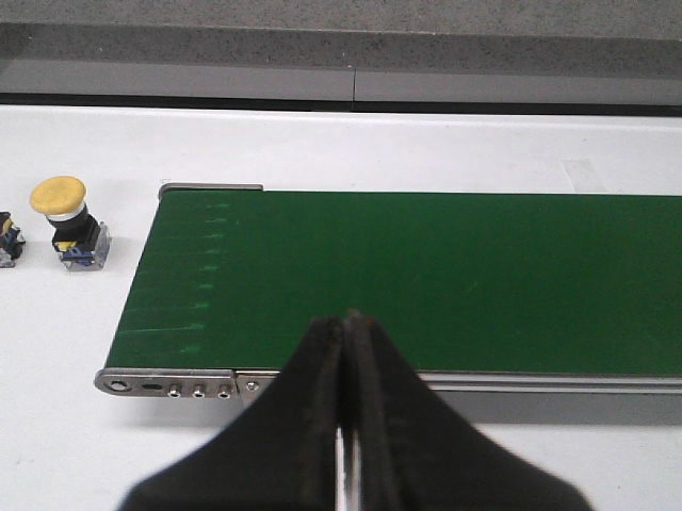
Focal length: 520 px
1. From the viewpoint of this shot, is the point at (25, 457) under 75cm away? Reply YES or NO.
YES
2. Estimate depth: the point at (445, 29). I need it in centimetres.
Close to 51.5cm.
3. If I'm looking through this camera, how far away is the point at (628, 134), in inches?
Somewhere near 22.5in.
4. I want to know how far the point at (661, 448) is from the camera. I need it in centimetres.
The camera is 34.5cm from the point at (661, 448).
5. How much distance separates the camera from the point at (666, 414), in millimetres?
Maybe 361mm.
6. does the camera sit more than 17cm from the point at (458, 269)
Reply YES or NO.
YES
